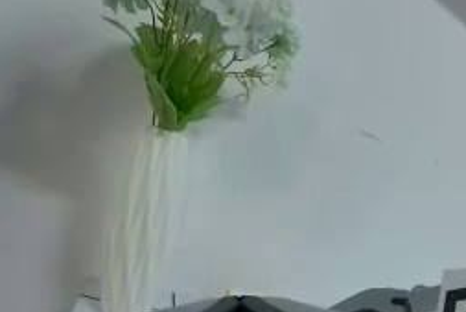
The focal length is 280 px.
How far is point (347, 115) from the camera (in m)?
0.383
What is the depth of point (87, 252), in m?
0.311
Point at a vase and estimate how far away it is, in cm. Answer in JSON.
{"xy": [150, 191], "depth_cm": 24.0}
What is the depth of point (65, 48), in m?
0.274
